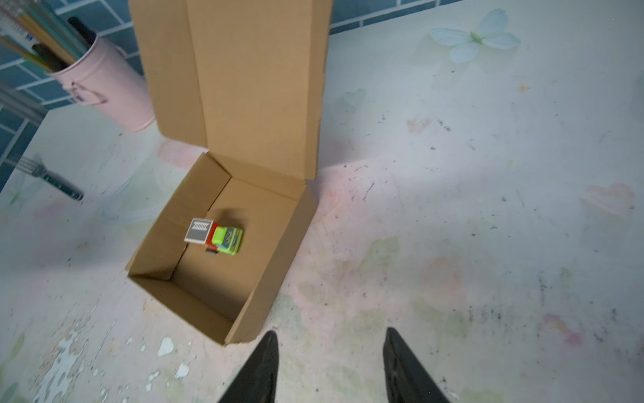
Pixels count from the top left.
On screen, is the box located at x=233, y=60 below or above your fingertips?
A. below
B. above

B.

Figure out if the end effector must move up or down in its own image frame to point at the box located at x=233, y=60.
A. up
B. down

A.

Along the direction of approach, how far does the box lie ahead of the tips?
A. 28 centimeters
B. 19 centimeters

B.

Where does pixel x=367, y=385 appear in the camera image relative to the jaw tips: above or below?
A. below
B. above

A.

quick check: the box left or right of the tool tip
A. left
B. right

A.

